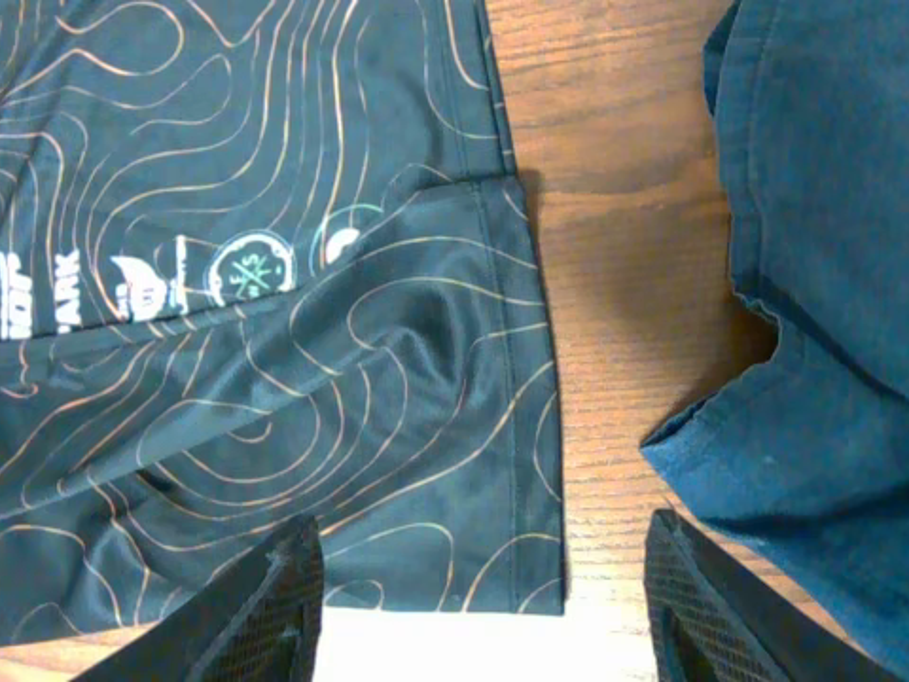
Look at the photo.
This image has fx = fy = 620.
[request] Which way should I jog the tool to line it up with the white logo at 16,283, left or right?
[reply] Should be left.
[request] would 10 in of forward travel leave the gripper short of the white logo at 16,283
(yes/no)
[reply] no
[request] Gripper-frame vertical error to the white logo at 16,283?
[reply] Go 1.1 in down.
